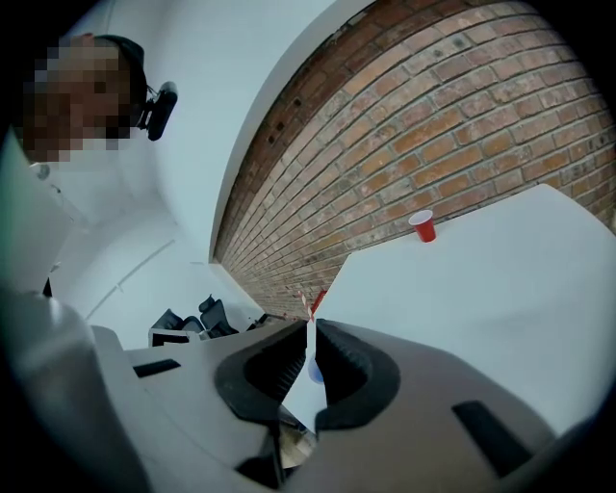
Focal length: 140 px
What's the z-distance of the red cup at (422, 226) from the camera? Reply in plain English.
The camera is separated from the red cup at (422, 226) by 36.6 cm.
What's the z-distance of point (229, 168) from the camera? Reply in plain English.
The camera is separated from point (229, 168) by 62.8 cm.
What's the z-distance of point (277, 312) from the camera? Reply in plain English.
The camera is separated from point (277, 312) by 210.1 cm.
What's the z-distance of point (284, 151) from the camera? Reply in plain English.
The camera is separated from point (284, 151) by 57.2 cm.
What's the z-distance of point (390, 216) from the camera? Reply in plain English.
The camera is separated from point (390, 216) by 50.7 cm.
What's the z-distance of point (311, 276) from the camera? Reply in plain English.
The camera is separated from point (311, 276) by 101.6 cm.
